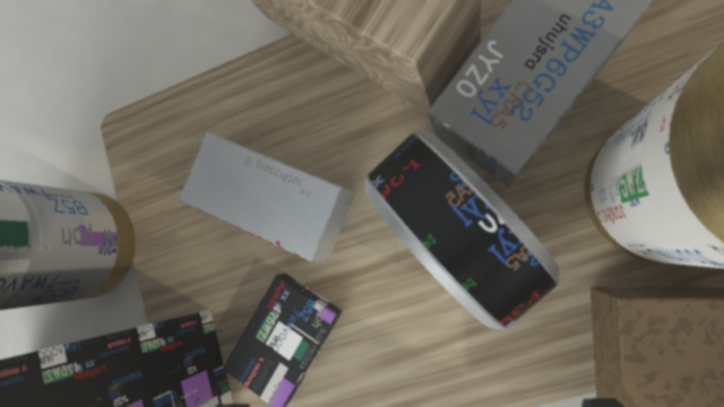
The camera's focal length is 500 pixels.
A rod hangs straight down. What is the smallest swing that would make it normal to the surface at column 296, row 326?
0 deg.

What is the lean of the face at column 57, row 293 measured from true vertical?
1 deg.

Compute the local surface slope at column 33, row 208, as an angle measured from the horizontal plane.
90 deg.

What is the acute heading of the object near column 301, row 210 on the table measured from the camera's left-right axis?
23 deg.

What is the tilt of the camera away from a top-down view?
14 deg.

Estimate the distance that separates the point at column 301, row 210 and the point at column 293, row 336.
2.5 inches.

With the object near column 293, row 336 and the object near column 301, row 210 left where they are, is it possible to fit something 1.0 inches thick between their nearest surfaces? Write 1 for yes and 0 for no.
0

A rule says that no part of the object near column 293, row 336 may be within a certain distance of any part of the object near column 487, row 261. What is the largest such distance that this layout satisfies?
2.2 inches.

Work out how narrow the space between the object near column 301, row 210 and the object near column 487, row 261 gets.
0.7 inches.

